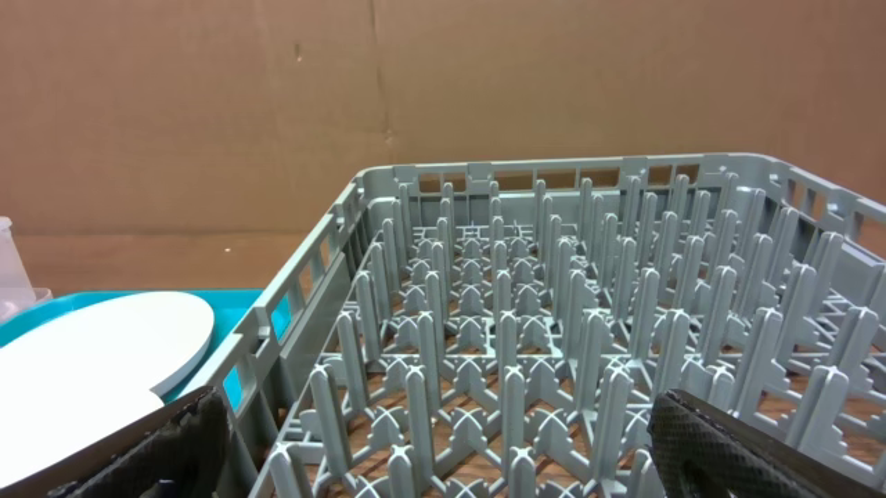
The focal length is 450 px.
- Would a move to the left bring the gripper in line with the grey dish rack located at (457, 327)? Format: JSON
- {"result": false}
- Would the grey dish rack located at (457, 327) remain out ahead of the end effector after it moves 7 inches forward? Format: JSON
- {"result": true}
